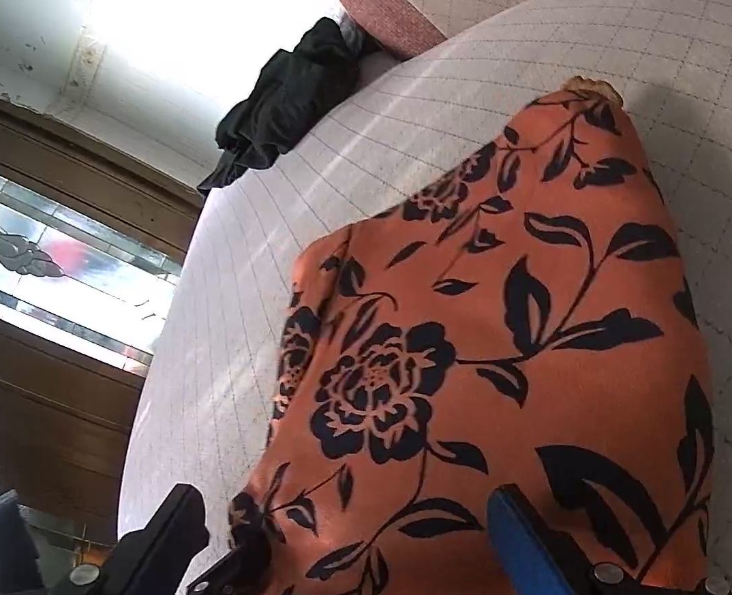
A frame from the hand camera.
Q1. Compute the depth of the cloth seen at (471,334) in camera coordinates. Use a full sentence.
A1. The camera is separated from the cloth seen at (471,334) by 17.2 cm.

Q2. Depth estimate for the spot at pixel (473,80), please. Use a full sentence.
A2. The distance between the lens and the spot at pixel (473,80) is 39.3 cm.

Q3. Which sits further from the lens, the spot at pixel (172,144) or the spot at pixel (466,502)? Use a full sentence.
A3. Depth comparison of the spot at pixel (466,502) and the spot at pixel (172,144): the farther is the spot at pixel (172,144).

